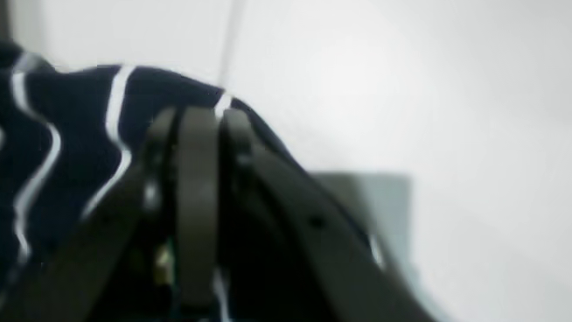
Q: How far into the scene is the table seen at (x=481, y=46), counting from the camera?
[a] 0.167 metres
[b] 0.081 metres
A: a
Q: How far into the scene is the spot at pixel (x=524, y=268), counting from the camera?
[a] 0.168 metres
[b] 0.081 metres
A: a
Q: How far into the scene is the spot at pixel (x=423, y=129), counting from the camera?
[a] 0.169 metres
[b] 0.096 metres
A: a
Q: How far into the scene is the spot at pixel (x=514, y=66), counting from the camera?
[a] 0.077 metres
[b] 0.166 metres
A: b
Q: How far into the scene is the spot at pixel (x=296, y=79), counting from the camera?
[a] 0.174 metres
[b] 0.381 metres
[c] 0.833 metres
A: a
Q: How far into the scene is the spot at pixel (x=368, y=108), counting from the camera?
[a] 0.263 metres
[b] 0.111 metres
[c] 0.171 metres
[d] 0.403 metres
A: c
